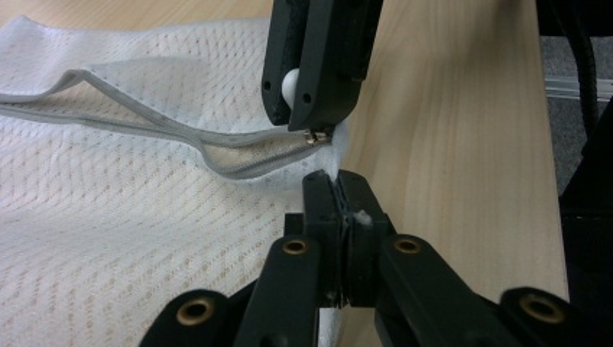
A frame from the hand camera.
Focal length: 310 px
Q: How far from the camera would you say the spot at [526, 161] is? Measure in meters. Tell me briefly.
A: 0.122 m.
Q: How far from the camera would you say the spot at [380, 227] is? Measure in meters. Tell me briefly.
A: 0.071 m.
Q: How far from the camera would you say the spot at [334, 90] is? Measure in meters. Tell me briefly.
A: 0.089 m.
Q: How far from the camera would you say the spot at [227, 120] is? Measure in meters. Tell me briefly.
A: 0.153 m.
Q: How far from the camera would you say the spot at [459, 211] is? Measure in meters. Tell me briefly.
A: 0.114 m.
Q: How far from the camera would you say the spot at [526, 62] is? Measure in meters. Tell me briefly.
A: 0.154 m.
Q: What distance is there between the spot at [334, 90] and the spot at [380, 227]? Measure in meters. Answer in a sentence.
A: My estimate is 0.041 m.
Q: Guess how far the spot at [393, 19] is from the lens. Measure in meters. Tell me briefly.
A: 0.190 m or so.
